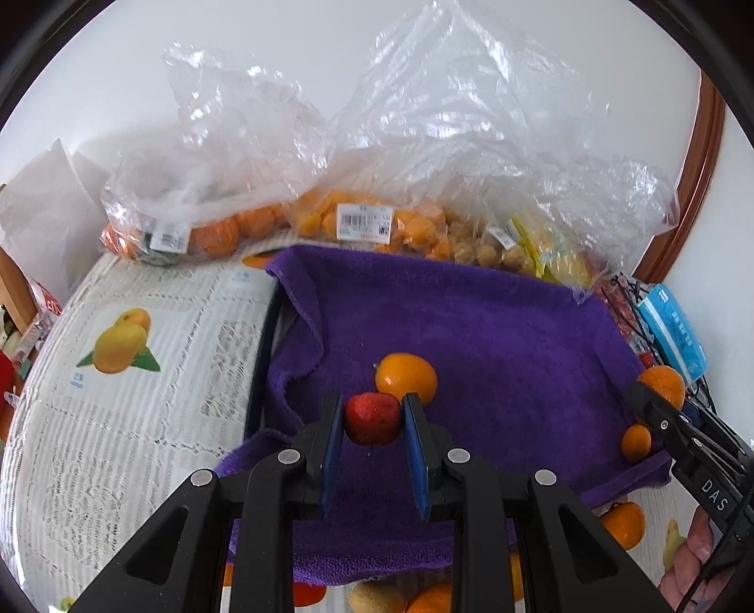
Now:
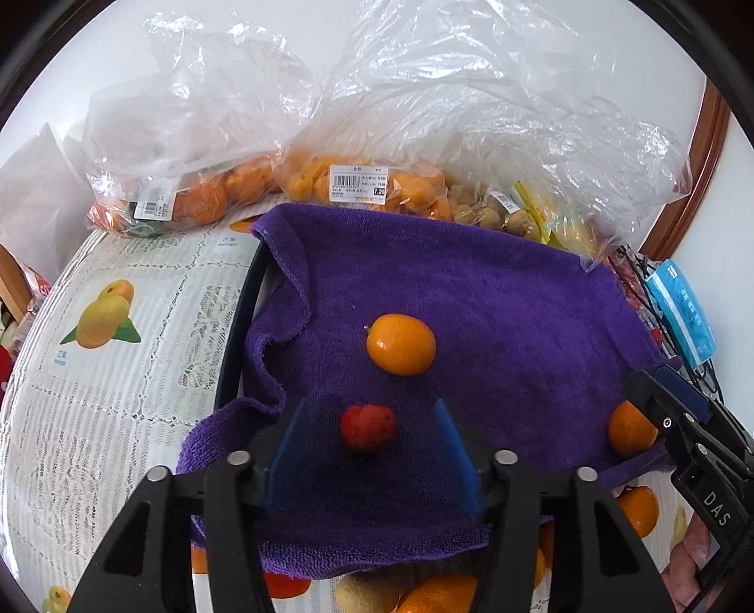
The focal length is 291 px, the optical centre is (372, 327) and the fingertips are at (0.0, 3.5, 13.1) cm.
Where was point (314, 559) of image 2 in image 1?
[336, 567]
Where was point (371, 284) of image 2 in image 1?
[378, 322]
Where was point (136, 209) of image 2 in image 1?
[152, 240]
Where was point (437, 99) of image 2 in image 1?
[440, 144]
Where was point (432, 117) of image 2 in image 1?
[435, 161]
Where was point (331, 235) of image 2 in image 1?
[340, 276]
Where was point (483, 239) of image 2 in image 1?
[480, 277]
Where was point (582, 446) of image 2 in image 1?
[571, 468]
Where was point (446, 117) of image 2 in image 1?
[447, 160]
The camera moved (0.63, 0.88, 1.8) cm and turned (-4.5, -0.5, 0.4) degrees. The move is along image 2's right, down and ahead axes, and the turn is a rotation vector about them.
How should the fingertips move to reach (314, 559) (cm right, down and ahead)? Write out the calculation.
Same point in image 1: (336, 567)
Lens distortion: too large to triangulate
Depth ≈ 7.0 cm
Right of the camera ≈ -1.9 cm
Down from the camera ≈ 7.5 cm
From the fingertips = (right, down, depth) - fingertips = (-1.9, 7.5, 7.0) - (0.0, 3.5, 13.1) = (-1.9, 4.0, -6.1) cm
If I closed now, would that point be between the fingertips? no
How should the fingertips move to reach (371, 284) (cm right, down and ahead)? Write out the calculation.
Same point in image 1: (378, 322)
Lens distortion: small
With the camera's turn undone = (378, 322) rotated by (4.5, 0.5, -0.4) degrees = (380, 299)
Parallax in y = 299 - 284 = 15 px
Pixels from centre = 299 - 327 = -28 px
Depth = (focal length * move down - pixels from centre * move ahead) / parallax = (291 * 0.88 - (-28) * 1.8) / 15 = (256.08 - (-50.4)) / 15 = 306.48 / 15 = 20.4 cm
Right of the camera = (x - centre x) * depth / focal length = (371 - 372) * 20.4 / 291 = -0.1 cm
Down from the camera = (y - centre y) * depth / focal length = (284 - 327) * 20.4 / 291 = -3.0 cm
From the fingertips = (right, down, depth) - fingertips = (-0.1, -3.0, 20.4) - (0.0, 3.5, 13.1) = (-0.1, -6.5, 7.3) cm
If I closed now, would that point be between the fingertips? no
